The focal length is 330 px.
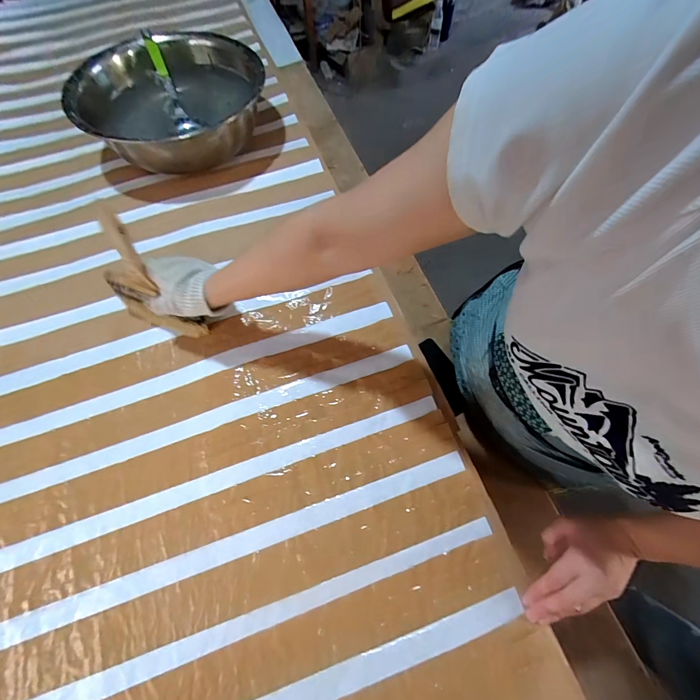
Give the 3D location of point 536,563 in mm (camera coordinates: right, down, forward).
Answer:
(321, 369, 564)

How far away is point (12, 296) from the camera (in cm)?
57.5

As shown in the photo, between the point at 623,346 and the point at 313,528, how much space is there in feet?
1.290

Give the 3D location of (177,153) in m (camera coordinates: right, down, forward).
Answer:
(-0.336, -0.383, 0.638)

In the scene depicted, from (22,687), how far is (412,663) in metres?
0.457

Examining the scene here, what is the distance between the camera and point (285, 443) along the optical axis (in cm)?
47.3

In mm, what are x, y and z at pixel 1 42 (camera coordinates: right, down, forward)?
(-966, -851, 906)

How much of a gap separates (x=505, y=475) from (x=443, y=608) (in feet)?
0.987

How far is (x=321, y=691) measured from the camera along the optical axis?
0.371 meters

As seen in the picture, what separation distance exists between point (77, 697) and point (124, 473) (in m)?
0.241

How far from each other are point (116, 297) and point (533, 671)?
78.6 centimetres

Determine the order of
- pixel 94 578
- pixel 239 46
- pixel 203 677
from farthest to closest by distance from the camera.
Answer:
1. pixel 239 46
2. pixel 94 578
3. pixel 203 677

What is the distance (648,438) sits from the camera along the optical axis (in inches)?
8.84

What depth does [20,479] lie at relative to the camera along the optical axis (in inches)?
18.65

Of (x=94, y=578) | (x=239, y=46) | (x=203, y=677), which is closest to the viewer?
(x=203, y=677)

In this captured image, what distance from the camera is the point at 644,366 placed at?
196 millimetres

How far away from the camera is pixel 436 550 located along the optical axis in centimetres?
42.0

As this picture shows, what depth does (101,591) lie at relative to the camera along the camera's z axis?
0.417 metres

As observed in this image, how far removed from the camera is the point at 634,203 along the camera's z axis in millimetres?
151

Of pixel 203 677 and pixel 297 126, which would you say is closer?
pixel 203 677

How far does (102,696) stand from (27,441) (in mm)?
350

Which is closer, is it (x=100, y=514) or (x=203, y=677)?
(x=203, y=677)

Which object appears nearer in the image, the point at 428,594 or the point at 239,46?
the point at 428,594
